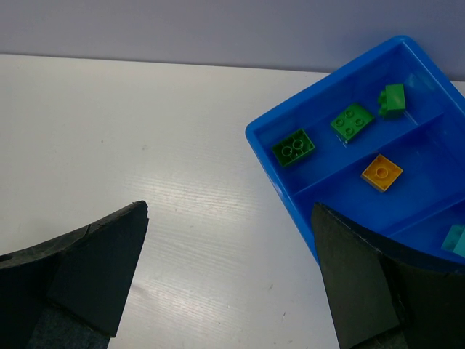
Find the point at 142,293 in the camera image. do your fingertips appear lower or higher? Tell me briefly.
The fingertips are higher in the camera image.

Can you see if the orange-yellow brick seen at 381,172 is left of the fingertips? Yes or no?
no

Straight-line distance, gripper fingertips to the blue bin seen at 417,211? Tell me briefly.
That's about 28.2cm.

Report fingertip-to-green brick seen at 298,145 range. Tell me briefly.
24.0cm.

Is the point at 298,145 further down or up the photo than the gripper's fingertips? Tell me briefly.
The point at 298,145 is further up in the photo.

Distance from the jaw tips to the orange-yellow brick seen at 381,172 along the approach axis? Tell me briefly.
Estimated 13.1cm.

